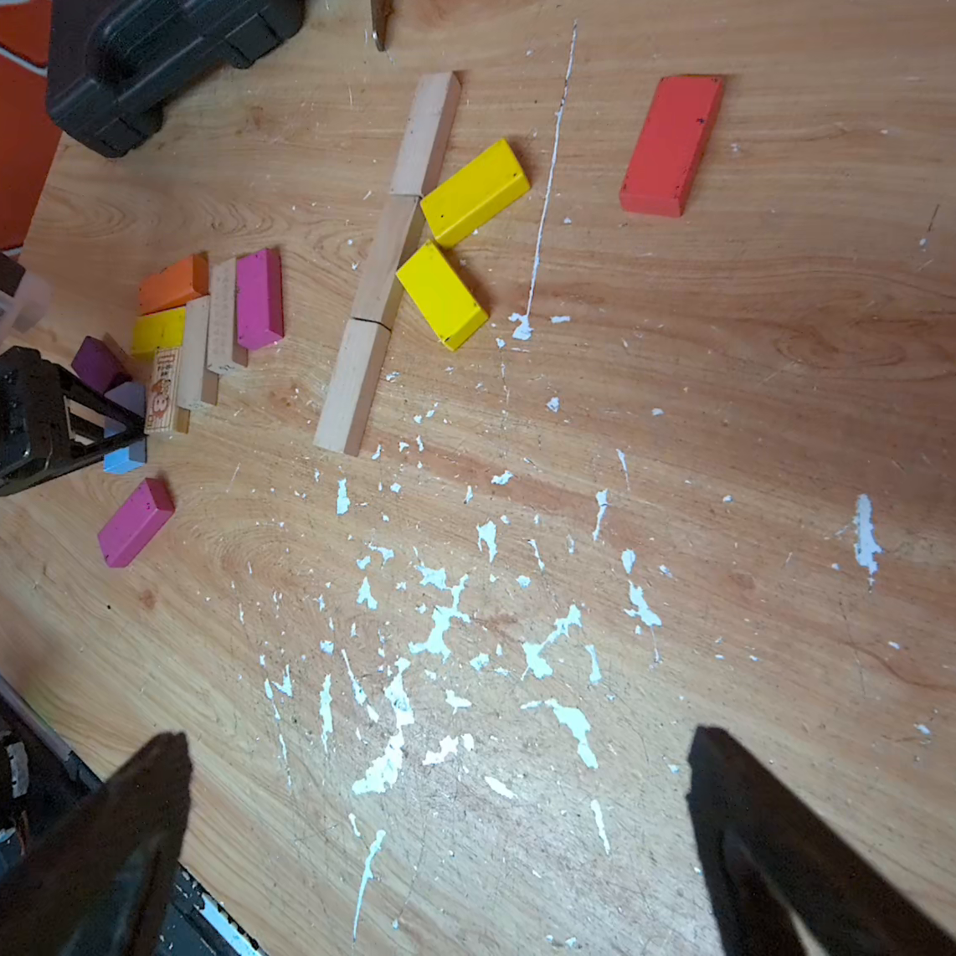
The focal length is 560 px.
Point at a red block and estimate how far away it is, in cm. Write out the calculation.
Location: (684, 110)
Edges: (641, 132), (702, 154)
Size in the image = sqrt((702 - 641)^2 + (154 - 132)^2) = 65 px
Physical size ≈ 3.2 cm
Depth = focal length * physical size / size in the image = 560 * 3.2 / 65 = 27.6 cm
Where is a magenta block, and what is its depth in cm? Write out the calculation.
Location: (142, 514)
Edges: (104, 559), (166, 488)
Size in the image = sqrt((166 - 104)^2 + (559 - 488)^2) = 94 px
Physical size ≈ 6.9 cm
Depth = focal length * physical size / size in the image = 560 * 6.9 / 94 = 41.1 cm
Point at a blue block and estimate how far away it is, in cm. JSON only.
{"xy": [125, 459], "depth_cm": 42.9}
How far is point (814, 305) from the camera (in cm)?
24.7
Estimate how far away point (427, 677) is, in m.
0.296
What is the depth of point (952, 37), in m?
0.242
